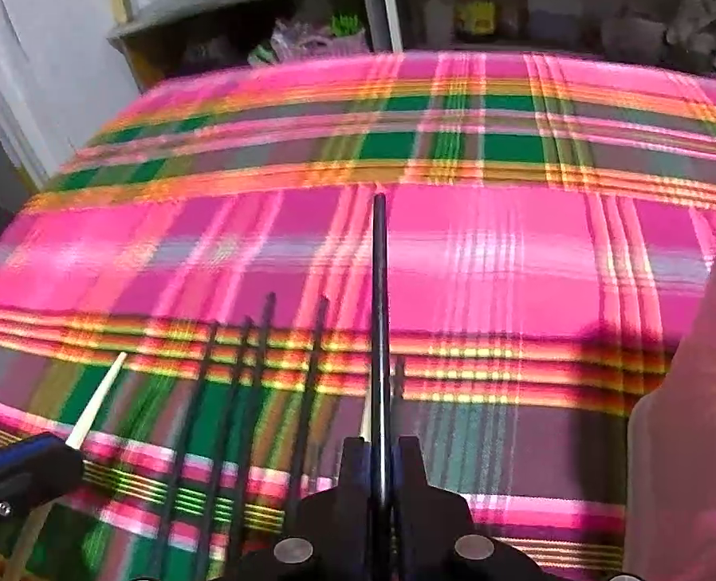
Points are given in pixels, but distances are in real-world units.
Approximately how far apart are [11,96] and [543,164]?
47.99 inches

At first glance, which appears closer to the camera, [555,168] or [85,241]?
[555,168]

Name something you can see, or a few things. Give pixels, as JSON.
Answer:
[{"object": "black chopstick", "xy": [379, 306]}]

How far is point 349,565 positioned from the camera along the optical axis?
7.2 centimetres

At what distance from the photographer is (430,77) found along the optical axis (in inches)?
15.41

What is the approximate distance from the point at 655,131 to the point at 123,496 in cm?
39.2

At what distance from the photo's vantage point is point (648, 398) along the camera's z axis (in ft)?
0.531

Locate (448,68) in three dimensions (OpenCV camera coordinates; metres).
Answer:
(0.079, -0.199, 0.403)

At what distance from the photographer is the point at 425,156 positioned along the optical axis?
299 millimetres

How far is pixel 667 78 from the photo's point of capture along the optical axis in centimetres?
36.5

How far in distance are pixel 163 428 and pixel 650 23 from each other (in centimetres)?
147.1

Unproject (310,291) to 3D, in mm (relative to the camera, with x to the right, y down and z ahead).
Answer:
(-23, 0, 237)

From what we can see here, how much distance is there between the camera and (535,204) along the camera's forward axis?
0.824ft

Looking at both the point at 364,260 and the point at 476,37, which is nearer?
the point at 364,260

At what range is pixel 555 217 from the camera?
0.242 m

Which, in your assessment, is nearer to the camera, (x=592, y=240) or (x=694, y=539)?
(x=694, y=539)

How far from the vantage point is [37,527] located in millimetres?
144
